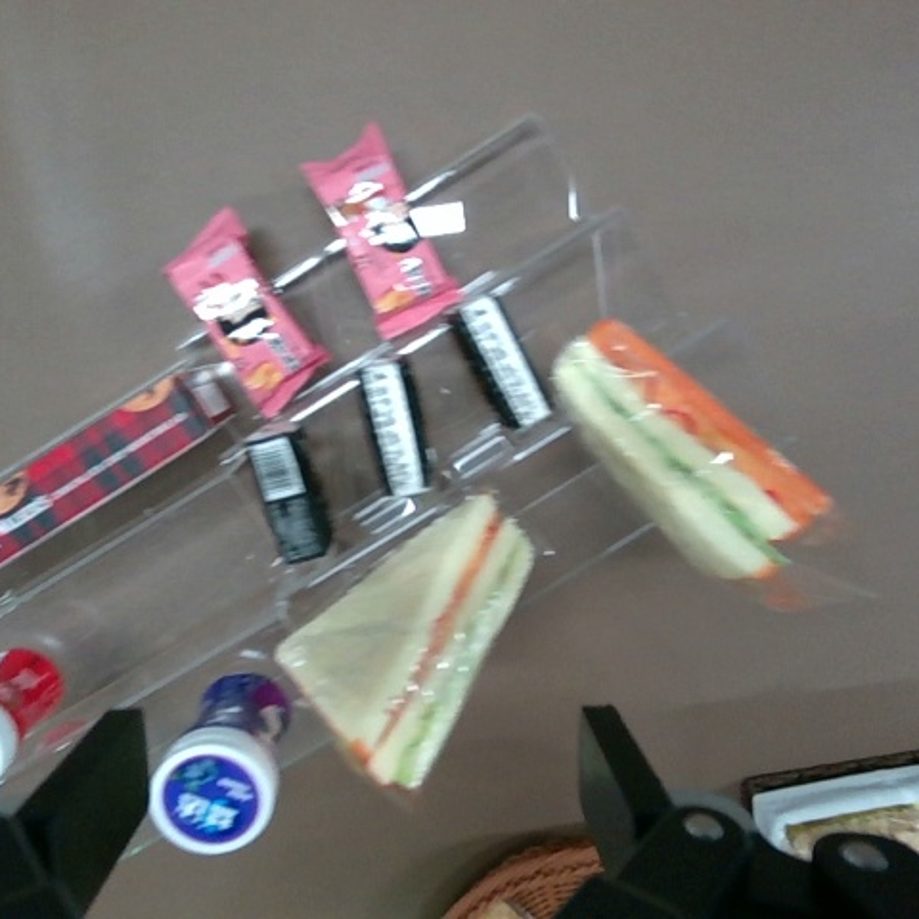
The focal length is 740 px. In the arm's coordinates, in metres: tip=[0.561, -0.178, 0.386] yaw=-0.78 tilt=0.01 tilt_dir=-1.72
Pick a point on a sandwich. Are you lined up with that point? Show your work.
Sandwich: at (686, 450)
Where the gripper would land: (398, 495)
Gap right in the picture ~ 0.132 m
Gap up in the picture ~ 0.030 m
Picture right, in the arm's axes = (cos(yaw), sin(yaw)) = (cos(-0.78), sin(-0.78)) = (0.711, -0.703)
Picture up, in the arm's axes = (-sin(yaw), cos(yaw)) = (0.703, 0.711)
Move = gap right * picture right + gap up * picture up = 0.132 * (0.711, -0.703) + 0.030 * (0.703, 0.711) = (0.115, -0.071) m
Target = tip + move = (0.561, -0.178) + (0.115, -0.071) = (0.676, -0.249) m
Distance to move = sqrt(0.115**2 + (-0.071)**2) = 0.135 m
Lined up (within 0.02 m)? 0.135 >= 0.02, so no
